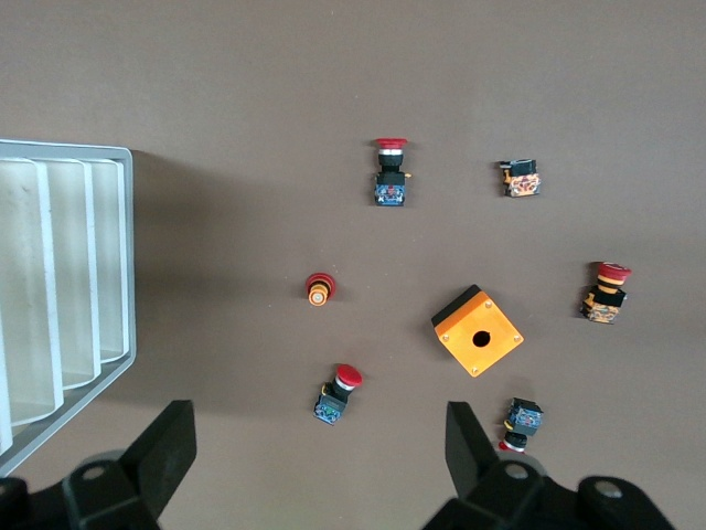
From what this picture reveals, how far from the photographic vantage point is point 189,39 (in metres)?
0.489

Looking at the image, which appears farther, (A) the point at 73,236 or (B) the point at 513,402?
(B) the point at 513,402

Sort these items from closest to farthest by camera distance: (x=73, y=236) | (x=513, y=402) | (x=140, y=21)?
1. (x=73, y=236)
2. (x=140, y=21)
3. (x=513, y=402)

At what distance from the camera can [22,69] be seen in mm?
497

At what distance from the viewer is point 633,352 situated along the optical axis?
0.585 m

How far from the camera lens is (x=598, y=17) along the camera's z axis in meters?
0.481

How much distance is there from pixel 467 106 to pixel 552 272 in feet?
0.781

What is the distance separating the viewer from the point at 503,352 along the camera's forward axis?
0.518 meters

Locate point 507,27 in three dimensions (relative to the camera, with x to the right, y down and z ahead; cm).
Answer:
(17.4, -27.7, 48.4)

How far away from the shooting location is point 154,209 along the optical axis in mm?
537

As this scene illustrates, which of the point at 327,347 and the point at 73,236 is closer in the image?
the point at 73,236

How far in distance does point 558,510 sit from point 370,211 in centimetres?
45.8

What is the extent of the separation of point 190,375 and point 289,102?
0.389 metres

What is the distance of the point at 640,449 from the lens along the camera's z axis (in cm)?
62.3

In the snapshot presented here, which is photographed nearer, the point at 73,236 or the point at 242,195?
the point at 73,236

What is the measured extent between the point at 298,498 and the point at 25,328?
1.448 ft

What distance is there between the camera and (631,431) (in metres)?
0.615

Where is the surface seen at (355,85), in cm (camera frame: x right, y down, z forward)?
(0.0, -21.7, 50.1)

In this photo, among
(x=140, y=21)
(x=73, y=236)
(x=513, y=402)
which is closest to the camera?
(x=73, y=236)

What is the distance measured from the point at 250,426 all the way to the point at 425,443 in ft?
0.833

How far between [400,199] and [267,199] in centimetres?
16.6

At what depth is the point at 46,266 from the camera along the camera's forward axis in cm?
40.1

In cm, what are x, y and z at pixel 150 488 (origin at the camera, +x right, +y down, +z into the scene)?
(-5.7, 6.1, 11.8)
